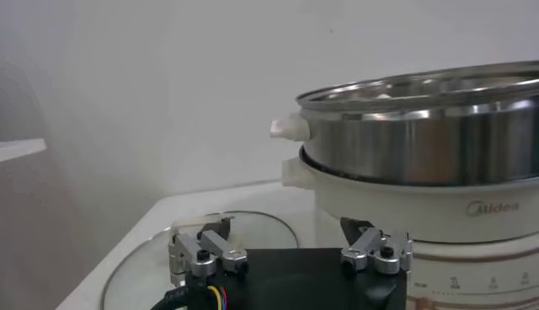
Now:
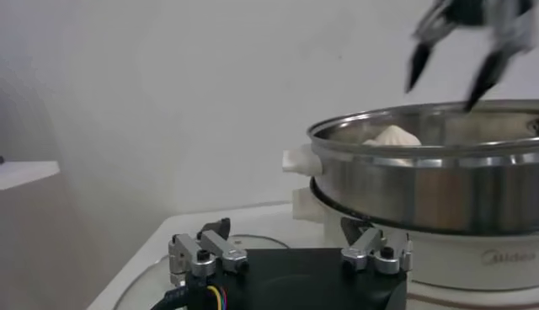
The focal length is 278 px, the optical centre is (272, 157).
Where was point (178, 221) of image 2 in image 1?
[173, 202]
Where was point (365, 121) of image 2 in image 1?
[355, 92]
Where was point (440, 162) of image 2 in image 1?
[426, 113]
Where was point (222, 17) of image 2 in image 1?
out of view
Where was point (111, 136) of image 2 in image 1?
[99, 117]
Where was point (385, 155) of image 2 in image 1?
[372, 110]
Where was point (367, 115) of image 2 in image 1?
[358, 86]
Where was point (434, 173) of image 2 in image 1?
[422, 124]
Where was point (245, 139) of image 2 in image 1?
[236, 117]
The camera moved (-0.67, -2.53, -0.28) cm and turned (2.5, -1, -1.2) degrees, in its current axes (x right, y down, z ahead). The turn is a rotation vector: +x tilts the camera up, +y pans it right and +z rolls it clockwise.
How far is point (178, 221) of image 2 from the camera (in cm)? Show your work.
Match in image 1: (173, 202)
Lens distortion: small
With the camera's turn undone = (173, 202) rotated by (-2.5, 1, 1.2) degrees = (177, 212)
Parallax in y = 212 - 221 = -9 px, too small to triangulate
Depth by eye: about 67.0 cm
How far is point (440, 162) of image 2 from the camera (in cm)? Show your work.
Match in image 1: (426, 113)
Lens distortion: small
With the camera's turn undone = (426, 113) rotated by (-2.5, 1, 1.2) degrees = (432, 128)
Parallax in y = 128 - 162 = -34 px
Pixels from centre = 128 - 157 = -29 px
Depth = (focal length * move down - pixels from centre * move ahead) / parallax = (278 * (-2.53) - (-29) * (-0.28)) / (-34) = (-703.34 - 8.12) / (-34) = -711.46 / (-34) = 20.9 cm
